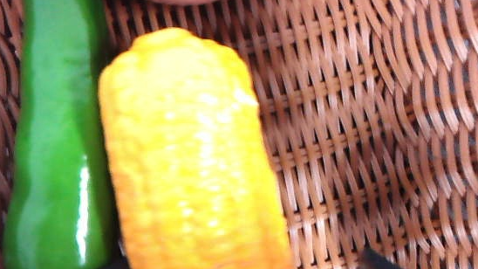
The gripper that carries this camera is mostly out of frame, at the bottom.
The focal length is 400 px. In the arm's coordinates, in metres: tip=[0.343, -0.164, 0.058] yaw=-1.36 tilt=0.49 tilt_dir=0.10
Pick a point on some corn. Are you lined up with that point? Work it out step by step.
Corn: at (202, 218)
Where the gripper would land: (254, 260)
Gap right in the image ~ -0.015 m
Gap up in the image ~ 0.013 m
Image right, in the arm's axes = (cos(yaw), sin(yaw)) = (cos(-1.36), sin(-1.36)) = (0.209, -0.978)
Image up, in the arm's axes = (-sin(yaw), cos(yaw)) = (0.978, 0.209)
Move = gap right * image right + gap up * image up = -0.015 * (0.209, -0.978) + 0.013 * (0.978, 0.209) = (0.010, 0.017) m
New position = tip + move = (0.343, -0.164) + (0.010, 0.017) = (0.353, -0.147) m
Length of the move = sqrt(0.010**2 + 0.017**2) = 0.01972 m
Lined up (within 0.02 m)? 0.01972 < 0.02, so yes
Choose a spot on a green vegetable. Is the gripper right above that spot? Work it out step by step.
Green vegetable: at (54, 130)
Where the gripper would land: (254, 260)
Gap right in the image ~ -0.056 m
Gap up in the image ~ 0.039 m
Image right, in the arm's axes = (cos(yaw), sin(yaw)) = (cos(-1.36), sin(-1.36)) = (0.209, -0.978)
Image up, in the arm's axes = (-sin(yaw), cos(yaw)) = (0.978, 0.209)
Move = gap right * image right + gap up * image up = -0.056 * (0.209, -0.978) + 0.039 * (0.978, 0.209) = (0.026, 0.063) m
New position = tip + move = (0.343, -0.164) + (0.026, 0.063) = (0.369, -0.101) m
Length of the move = sqrt(0.026**2 + 0.063**2) = 0.068 m
Lined up (within 0.02 m)? 0.068 >= 0.02, so no
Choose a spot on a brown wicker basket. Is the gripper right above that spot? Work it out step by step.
Brown wicker basket: at (385, 86)
Where the gripper would land: (254, 260)
Gap right in the image ~ 0.051 m
Gap up in the image ~ 0.062 m
Image right, in the arm's axes = (cos(yaw), sin(yaw)) = (cos(-1.36), sin(-1.36)) = (0.209, -0.978)
Image up, in the arm's axes = (-sin(yaw), cos(yaw)) = (0.978, 0.209)
Move = gap right * image right + gap up * image up = 0.051 * (0.209, -0.978) + 0.062 * (0.978, 0.209) = (0.071, -0.037) m
New position = tip + move = (0.343, -0.164) + (0.071, -0.037) = (0.414, -0.201) m
Length of the move = sqrt(0.071**2 + (-0.037)**2) = 0.080 m
Lined up (within 0.02 m)? 0.080 >= 0.02, so no
